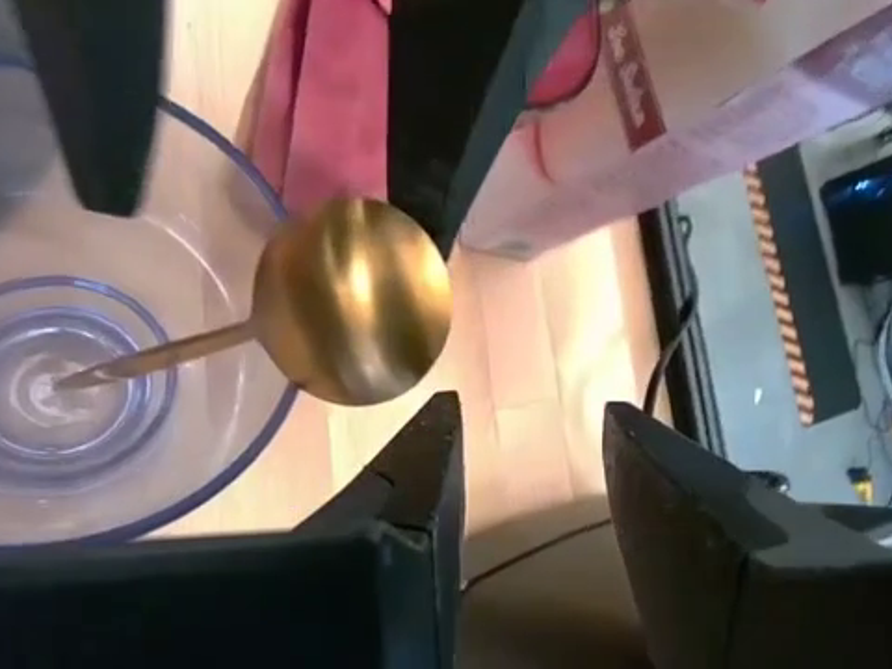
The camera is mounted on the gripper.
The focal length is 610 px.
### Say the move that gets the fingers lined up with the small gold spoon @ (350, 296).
left 37 mm, up 23 mm

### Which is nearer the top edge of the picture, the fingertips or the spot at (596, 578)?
the fingertips

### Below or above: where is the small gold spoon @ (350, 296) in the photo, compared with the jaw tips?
above

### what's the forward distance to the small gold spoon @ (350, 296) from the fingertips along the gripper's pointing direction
11 mm

